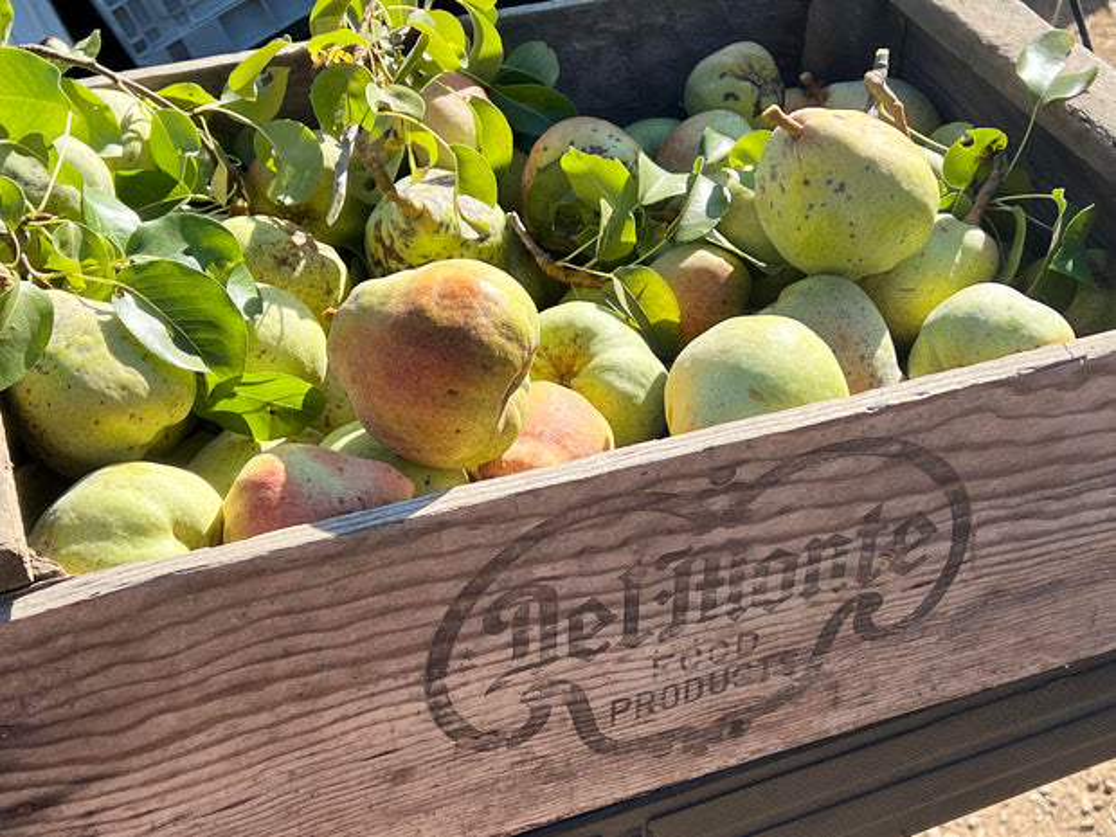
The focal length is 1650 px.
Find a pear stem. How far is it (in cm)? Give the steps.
Pixel: (987, 191)
Edge pixels: (972, 224), (1003, 153)
Size in the image = sqrt((1003 - 972)^2 + (224 - 153)^2) = 77 px
True size: about 4.0 cm
Depth = focal length * true size / size in the image = 1650 * 4.0 / 77 = 85.7 cm
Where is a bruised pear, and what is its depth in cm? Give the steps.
Pixel: (438, 360)
Edge pixels: (387, 276), (497, 456)
Size in the image = sqrt((497 - 387)^2 + (456 - 276)^2) = 211 px
True size: about 8.2 cm
Depth = focal length * true size / size in the image = 1650 * 8.2 / 211 = 64.1 cm
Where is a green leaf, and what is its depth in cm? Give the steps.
Pixel: (182, 317)
Edge pixels: (121, 270), (243, 362)
Size in the image = sqrt((243 - 121)^2 + (362 - 270)^2) = 153 px
True size: about 6.3 cm
Depth = focal length * true size / size in the image = 1650 * 6.3 / 153 = 67.9 cm
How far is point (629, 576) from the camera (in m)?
0.651
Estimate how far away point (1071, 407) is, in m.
0.680
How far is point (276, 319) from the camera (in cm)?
74.9
